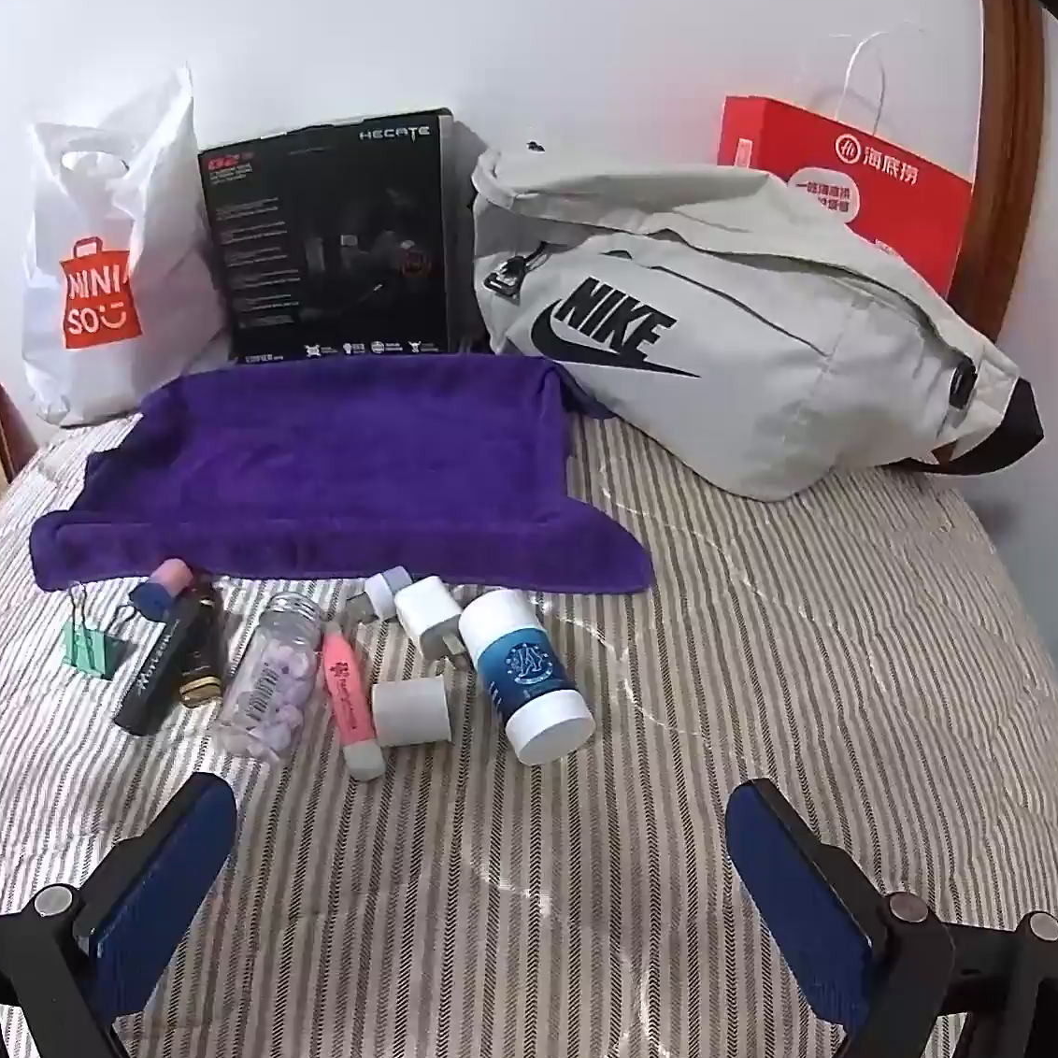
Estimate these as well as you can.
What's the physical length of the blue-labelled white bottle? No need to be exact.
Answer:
8 centimetres
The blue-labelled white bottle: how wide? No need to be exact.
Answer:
3 centimetres
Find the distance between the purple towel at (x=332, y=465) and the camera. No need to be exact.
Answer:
38 centimetres
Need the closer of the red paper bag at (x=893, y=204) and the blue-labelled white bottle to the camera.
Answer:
the blue-labelled white bottle
